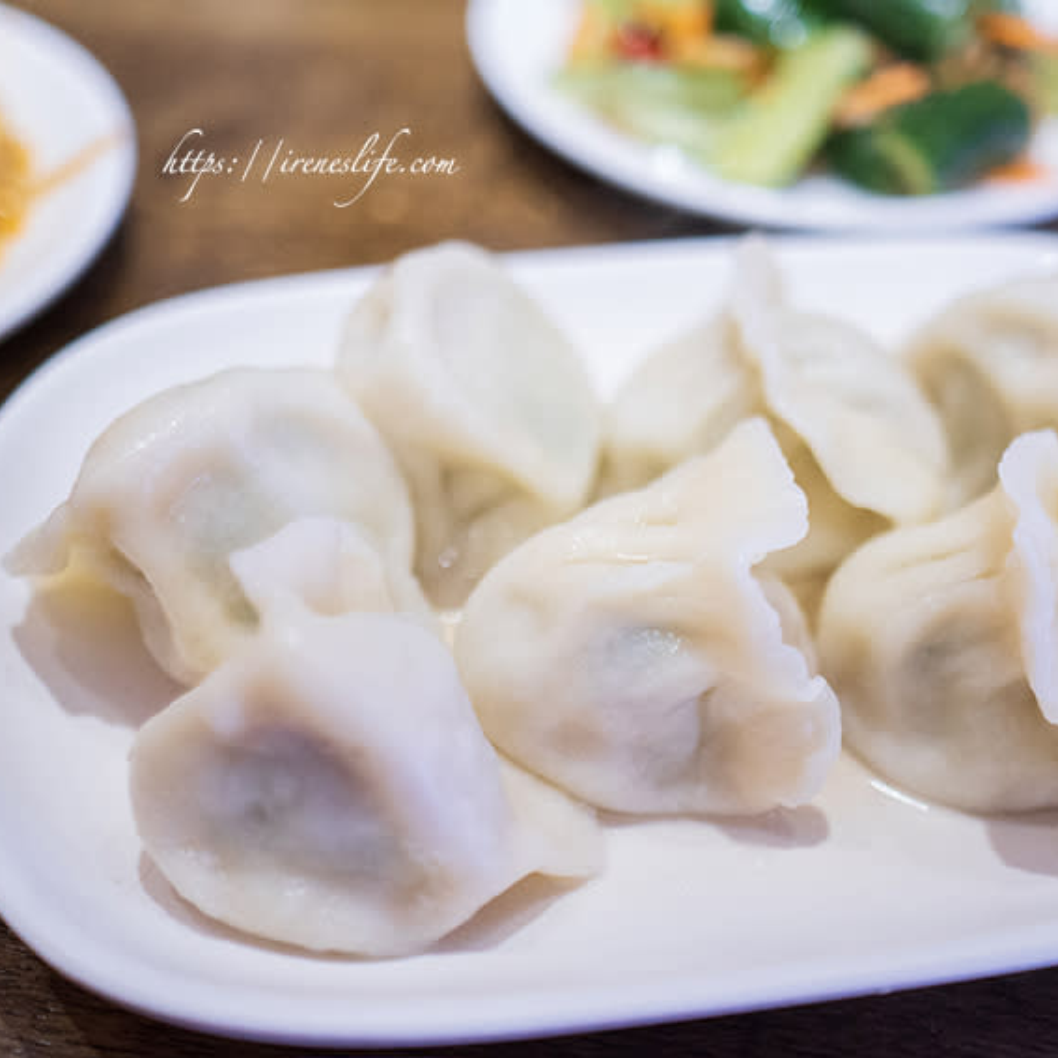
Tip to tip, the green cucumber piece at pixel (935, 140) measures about 44 millimetres.
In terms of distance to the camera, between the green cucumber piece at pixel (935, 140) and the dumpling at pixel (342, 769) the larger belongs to the green cucumber piece.
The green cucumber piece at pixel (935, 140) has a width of 21 millimetres.
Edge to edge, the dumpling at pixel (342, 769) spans 46 millimetres.
